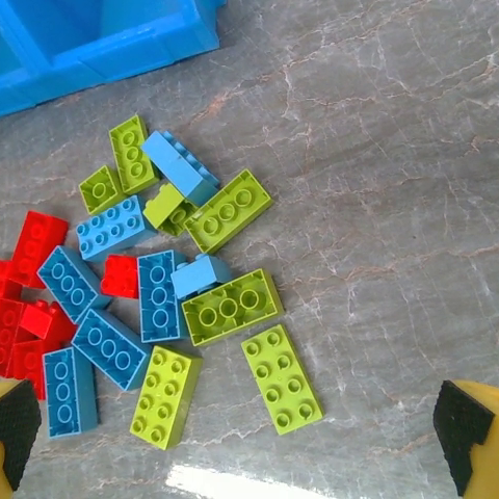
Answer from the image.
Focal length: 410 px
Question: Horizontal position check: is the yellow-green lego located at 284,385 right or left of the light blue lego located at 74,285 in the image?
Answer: right

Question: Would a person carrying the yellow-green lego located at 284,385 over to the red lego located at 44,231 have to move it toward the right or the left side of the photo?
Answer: left

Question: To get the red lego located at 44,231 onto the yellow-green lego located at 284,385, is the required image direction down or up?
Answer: down

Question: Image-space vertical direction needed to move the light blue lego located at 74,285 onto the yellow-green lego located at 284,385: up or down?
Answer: down

